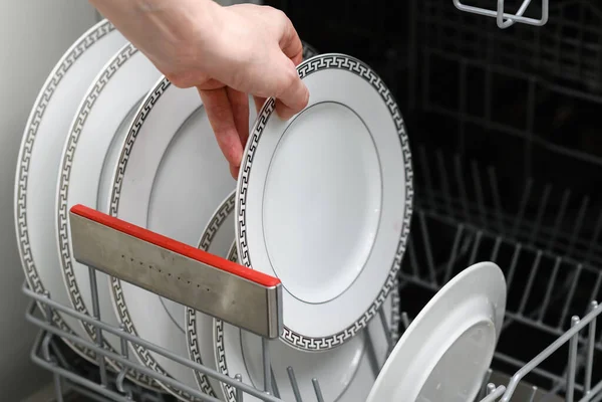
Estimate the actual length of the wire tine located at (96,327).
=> Approximately 3.6 in
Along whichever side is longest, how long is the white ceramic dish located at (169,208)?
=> Approximately 9.3 in
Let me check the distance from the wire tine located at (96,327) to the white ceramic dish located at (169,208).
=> Approximately 4.6 in
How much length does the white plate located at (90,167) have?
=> Approximately 9.8 in
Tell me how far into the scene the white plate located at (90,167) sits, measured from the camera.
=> Approximately 45.3 in
